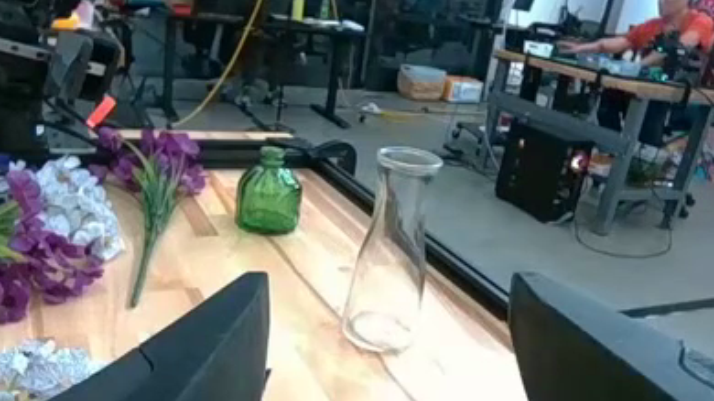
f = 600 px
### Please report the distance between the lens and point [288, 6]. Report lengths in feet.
14.2 ft

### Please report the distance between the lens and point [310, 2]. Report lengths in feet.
15.3 ft

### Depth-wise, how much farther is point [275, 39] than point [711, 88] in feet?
3.6 ft

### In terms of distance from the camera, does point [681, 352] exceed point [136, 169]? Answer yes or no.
no

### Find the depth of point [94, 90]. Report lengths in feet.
1.8 ft

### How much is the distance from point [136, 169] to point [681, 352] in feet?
2.1 ft

